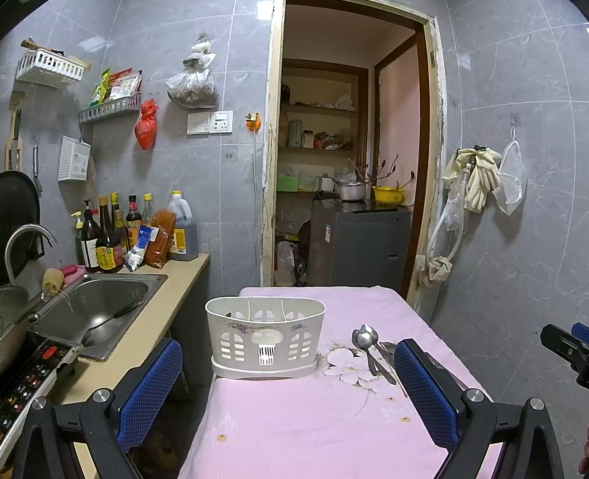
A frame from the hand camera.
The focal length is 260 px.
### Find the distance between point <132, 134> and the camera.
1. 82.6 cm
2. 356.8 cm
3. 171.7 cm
1

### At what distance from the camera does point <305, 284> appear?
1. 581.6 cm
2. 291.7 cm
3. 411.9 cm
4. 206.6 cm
4

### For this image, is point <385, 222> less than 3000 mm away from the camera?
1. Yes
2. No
1

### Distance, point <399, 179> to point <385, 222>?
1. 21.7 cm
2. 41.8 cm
2

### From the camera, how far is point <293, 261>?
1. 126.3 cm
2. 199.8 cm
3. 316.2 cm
2

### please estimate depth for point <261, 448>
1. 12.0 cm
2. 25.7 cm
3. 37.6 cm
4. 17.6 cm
2

